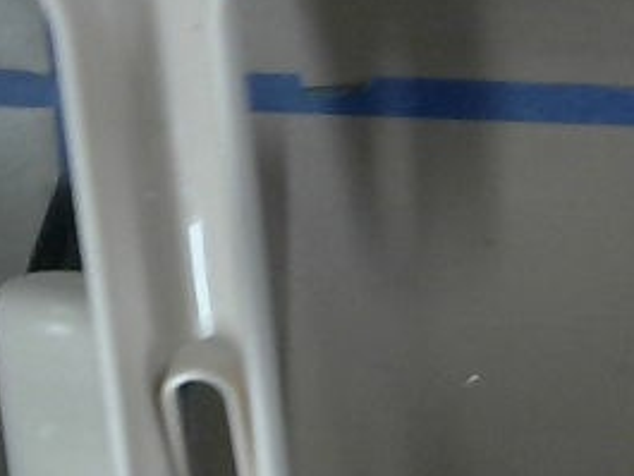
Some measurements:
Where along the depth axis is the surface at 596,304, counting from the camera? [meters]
0.276 meters.

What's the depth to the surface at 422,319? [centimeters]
28.1 centimeters.

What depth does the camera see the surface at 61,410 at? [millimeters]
225 millimeters.

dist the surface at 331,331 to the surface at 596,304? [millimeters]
65 millimeters.

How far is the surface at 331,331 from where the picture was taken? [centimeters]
28.4 centimeters.

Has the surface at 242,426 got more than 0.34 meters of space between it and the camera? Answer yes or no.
No.

